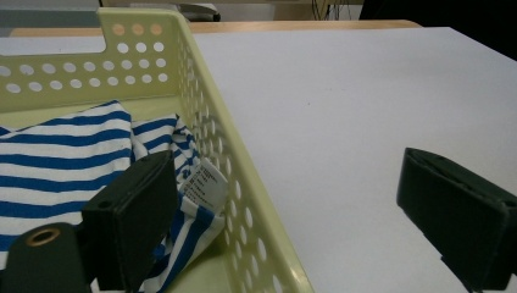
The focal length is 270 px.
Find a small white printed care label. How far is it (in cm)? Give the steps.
Location: (204, 187)
Opposite edges: (191, 174), (225, 199)
Size in the image = √((225 − 191)² + (199 − 174)²) = 42 px
Actual size ≈ 2.4 cm
Distance from the camera = focal length × actual size ÷ size in the image = 270 × 2.4 ÷ 42 = 15.4 cm
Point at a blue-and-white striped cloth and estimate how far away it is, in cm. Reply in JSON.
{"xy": [65, 155], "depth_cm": 17.8}
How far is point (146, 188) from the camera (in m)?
0.071
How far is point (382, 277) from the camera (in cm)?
17.3
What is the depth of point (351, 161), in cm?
24.5
